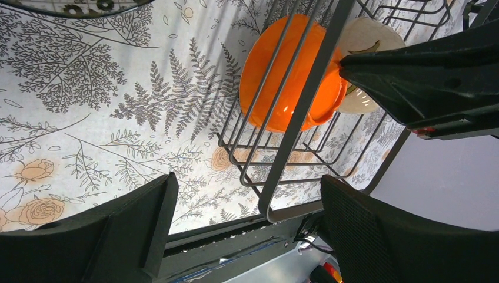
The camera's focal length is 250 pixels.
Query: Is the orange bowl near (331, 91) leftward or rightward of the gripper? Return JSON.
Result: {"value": "right"}
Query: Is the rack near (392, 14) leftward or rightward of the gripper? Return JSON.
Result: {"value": "right"}
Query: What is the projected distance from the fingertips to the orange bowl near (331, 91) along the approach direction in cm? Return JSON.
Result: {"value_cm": 10.0}
